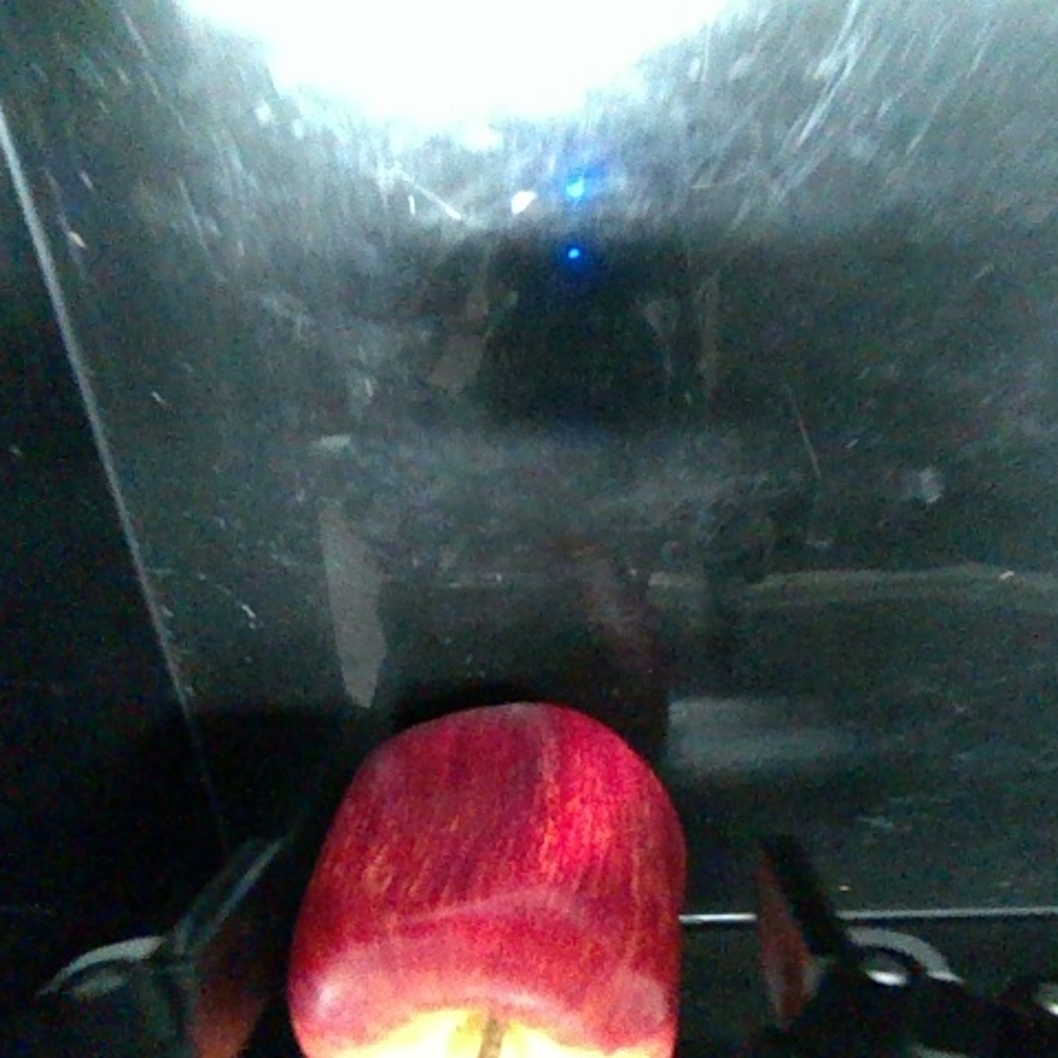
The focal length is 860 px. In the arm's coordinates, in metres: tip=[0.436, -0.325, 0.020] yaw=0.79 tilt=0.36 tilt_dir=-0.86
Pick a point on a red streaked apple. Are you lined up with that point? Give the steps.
Red streaked apple: at (486, 858)
Where the gripper would land: (534, 780)
Gap right in the picture ≈ -0.003 m
Gap up in the picture ≈ 0.031 m (measured parallel to the ground, though from here the point appears below the landing spot)
Picture right, in the arm's axes = (cos(yaw), sin(yaw)) = (cos(0.79), sin(0.79)) = (0.704, 0.710)
Picture up, in the arm's axes = (-sin(yaw), cos(yaw)) = (-0.710, 0.704)
Move = gap right × picture right + gap up × picture up = -0.003 × (0.704, 0.710) + 0.031 × (-0.710, 0.704) = (-0.024, 0.020) m
Target = tip + move = (0.436, -0.325) + (-0.024, 0.020) = (0.412, -0.305) m
Distance to move = √((-0.024)² + 0.020²) = 0.031 m
Lined up (within 0.02 m)? 0.031 ≥ 0.02, so no
